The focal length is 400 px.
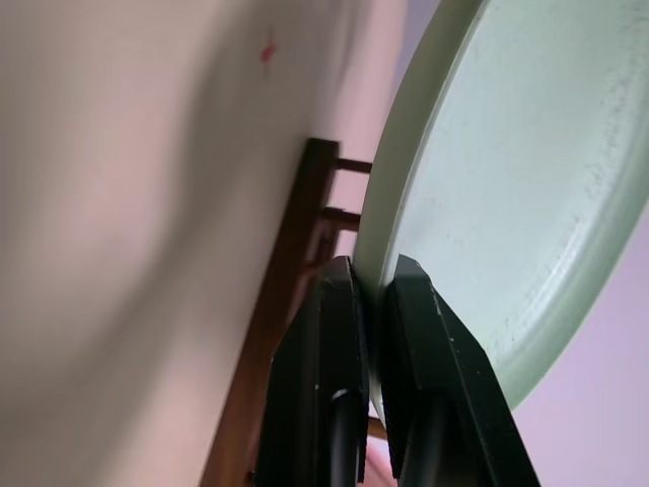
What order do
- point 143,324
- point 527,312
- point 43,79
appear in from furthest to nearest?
point 527,312 > point 143,324 > point 43,79

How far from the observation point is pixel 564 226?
0.628 feet

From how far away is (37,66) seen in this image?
0.224 feet

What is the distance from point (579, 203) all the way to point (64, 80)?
20.9 centimetres

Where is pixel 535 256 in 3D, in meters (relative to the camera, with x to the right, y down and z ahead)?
(0.100, 0.006, 0.185)

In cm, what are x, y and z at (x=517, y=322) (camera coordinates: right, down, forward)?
(9.5, 3.8, 19.1)

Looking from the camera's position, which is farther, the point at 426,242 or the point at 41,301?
the point at 426,242

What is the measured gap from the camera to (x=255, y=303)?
211mm

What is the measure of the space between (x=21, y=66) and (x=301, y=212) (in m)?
0.17

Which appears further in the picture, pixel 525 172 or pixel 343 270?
pixel 525 172

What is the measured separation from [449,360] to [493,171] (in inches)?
3.19

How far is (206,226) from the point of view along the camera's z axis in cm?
13.8

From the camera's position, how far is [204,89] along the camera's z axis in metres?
0.12

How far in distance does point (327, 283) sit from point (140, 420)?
8.5 cm

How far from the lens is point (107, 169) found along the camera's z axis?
3.49 inches

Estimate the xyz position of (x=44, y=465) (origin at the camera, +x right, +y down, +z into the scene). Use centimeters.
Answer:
(-6.1, 4.9, 8.7)

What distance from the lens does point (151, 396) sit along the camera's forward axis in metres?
0.12

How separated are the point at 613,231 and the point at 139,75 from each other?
22.3 cm

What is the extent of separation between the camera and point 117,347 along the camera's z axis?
104mm

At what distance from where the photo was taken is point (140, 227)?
0.10 m

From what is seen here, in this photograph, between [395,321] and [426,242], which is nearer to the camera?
[395,321]

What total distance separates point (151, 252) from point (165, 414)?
61mm

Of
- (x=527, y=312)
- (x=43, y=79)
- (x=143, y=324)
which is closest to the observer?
(x=43, y=79)
